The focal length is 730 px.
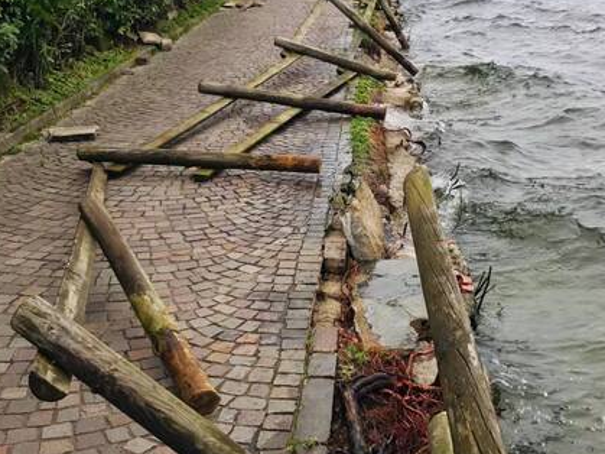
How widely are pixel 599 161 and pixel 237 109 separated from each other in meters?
5.29

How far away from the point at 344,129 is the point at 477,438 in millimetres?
6584

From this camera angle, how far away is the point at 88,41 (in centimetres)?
1207

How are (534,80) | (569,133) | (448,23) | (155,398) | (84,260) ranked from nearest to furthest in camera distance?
(155,398) → (84,260) → (569,133) → (534,80) → (448,23)

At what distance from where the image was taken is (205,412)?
4058 mm

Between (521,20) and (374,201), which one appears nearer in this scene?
(374,201)

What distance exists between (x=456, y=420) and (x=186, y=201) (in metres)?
4.55

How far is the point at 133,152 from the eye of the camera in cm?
754

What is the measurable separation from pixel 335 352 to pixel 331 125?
506 cm

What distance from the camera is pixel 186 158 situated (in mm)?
7466

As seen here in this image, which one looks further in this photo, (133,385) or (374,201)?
(374,201)

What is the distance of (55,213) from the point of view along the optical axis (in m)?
6.82

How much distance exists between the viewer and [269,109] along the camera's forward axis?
10.0m

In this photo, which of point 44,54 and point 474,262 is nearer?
point 474,262

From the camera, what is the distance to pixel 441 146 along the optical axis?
35.5 ft

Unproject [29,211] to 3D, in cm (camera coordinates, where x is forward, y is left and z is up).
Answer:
(688, 253, 14)

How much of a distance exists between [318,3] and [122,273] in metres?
12.4

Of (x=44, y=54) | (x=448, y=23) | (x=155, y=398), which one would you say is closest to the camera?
(x=155, y=398)

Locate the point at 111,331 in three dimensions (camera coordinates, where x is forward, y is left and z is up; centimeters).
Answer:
(504, 129, -71)

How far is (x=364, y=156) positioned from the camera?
8.44m

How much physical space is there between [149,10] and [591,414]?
36.5 ft

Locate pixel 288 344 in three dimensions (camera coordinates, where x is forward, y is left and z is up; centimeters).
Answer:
(486, 9, -78)

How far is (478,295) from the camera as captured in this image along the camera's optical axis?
663 centimetres
